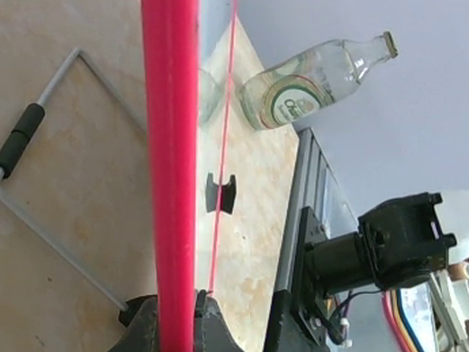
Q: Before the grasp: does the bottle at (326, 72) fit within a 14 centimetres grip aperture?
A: Yes
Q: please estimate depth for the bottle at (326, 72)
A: 0.56 metres
